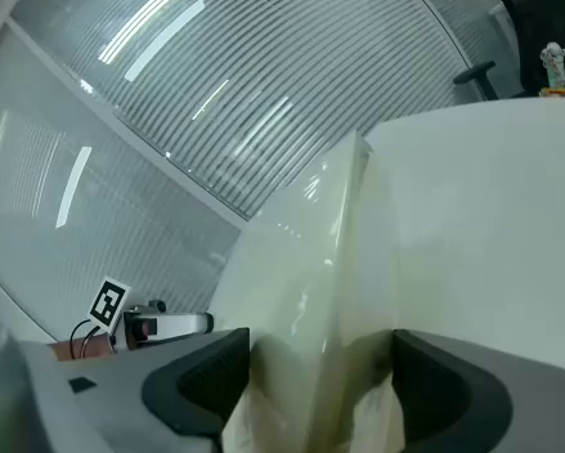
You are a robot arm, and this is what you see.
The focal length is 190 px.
1. Tell me the distance from the viewpoint to the point at (353, 64).
45.1 centimetres
2. In this picture, how far from the camera is the point at (315, 49)?
43.2 centimetres
3. The point at (327, 124) to the point at (171, 116), how far?
41.9 centimetres
4. How far away does the point at (171, 116) sit from the point where this was shot?
45.2 centimetres
5. What's the depth to the point at (288, 175)?
53.7 centimetres
6. Is the point at (362, 66) at less than 90 centimetres from the camera? Yes or no?
yes
